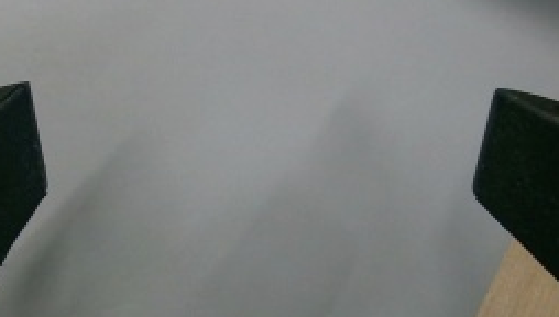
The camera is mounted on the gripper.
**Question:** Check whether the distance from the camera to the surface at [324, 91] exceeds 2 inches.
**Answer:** yes

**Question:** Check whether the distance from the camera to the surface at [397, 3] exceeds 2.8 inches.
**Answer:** yes

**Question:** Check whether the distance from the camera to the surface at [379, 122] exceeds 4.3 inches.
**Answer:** yes

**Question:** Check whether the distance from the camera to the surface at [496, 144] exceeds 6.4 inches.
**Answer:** no

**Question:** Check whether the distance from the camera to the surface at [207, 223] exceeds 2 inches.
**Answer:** yes

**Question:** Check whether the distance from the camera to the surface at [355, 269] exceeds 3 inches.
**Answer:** yes

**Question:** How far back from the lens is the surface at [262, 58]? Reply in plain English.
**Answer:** Somewhere near 5.6 inches.

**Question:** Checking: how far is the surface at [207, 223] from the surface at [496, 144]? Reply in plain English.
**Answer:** Just about 2.6 inches.

